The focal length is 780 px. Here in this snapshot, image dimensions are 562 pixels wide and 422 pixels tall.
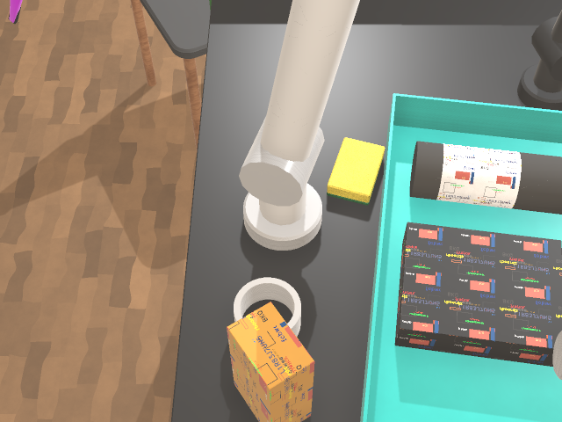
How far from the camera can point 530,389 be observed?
1.06 m

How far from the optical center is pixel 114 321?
1.89 metres

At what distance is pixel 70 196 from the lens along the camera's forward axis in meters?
2.11

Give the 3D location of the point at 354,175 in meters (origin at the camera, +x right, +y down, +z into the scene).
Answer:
(0.116, -0.056, 1.243)

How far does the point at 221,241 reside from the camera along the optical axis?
3.954ft

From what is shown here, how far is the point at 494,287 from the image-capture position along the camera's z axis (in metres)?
1.08

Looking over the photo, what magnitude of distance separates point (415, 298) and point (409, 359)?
0.283 feet

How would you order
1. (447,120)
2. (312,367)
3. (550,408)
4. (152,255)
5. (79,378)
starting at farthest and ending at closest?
(152,255) → (79,378) → (447,120) → (550,408) → (312,367)

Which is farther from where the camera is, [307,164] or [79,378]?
[79,378]

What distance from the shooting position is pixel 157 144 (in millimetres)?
2211

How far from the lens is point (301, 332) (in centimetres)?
111.5

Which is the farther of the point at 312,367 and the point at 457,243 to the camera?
the point at 457,243

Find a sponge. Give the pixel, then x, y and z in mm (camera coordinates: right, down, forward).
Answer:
(356, 170), at (120, -64, 1249)

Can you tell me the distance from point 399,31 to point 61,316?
105.2 centimetres

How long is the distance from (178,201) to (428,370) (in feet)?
3.77

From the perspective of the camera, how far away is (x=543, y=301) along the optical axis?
1072 millimetres

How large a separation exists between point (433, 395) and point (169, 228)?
3.696 ft

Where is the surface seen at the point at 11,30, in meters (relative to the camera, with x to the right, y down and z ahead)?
(-0.855, -0.573, 2.487)
